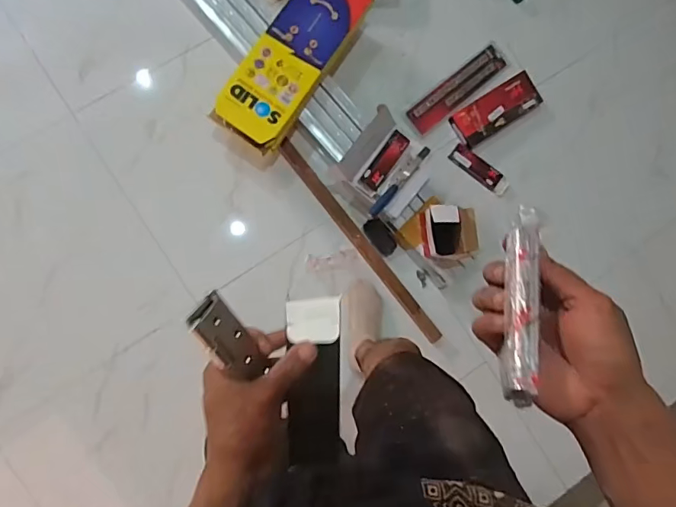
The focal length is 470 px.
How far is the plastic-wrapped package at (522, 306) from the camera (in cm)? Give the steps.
Edges: (527, 207), (516, 405)
Real span ≈ 15.0 cm
Span in the image = √((527 - 516)² + (405 - 207)²) = 198 px
Depth = focal length × real span / span in the image = 470 × 15.0 / 198 = 35.6 cm
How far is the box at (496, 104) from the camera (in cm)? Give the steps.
Edges: (456, 135), (534, 85)
Real span ≈ 27.2 cm
Span in the image = √((534 - 456)² + (135 - 85)²) = 93 px
Depth = focal length × real span / span in the image = 470 × 27.2 / 93 = 137.5 cm
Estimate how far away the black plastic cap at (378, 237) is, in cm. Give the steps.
Edges: (368, 219), (393, 253)
Real span ≈ 11.8 cm
Span in the image = √((393 - 368)² + (253 - 219)²) = 42 px
Depth = focal length × real span / span in the image = 470 × 11.8 / 42 = 132.0 cm
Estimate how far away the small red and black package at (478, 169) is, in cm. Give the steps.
Edges: (452, 150), (506, 190)
Real span ≈ 19.6 cm
Span in the image = √((506 - 452)² + (190 - 150)²) = 67 px
Depth = focal length × real span / span in the image = 470 × 19.6 / 67 = 137.5 cm
